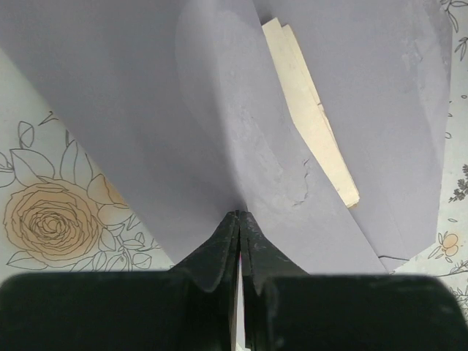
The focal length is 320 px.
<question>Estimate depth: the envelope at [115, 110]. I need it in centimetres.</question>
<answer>About 12.8 cm</answer>
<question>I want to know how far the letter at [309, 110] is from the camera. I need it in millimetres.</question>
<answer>About 142 mm</answer>
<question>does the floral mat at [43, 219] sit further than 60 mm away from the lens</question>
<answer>Yep</answer>
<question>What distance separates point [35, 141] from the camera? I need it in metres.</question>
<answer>About 0.128 m</answer>
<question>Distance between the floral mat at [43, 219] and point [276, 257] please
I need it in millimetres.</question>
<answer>About 107 mm</answer>
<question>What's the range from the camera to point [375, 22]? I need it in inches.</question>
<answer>About 5.3 in</answer>
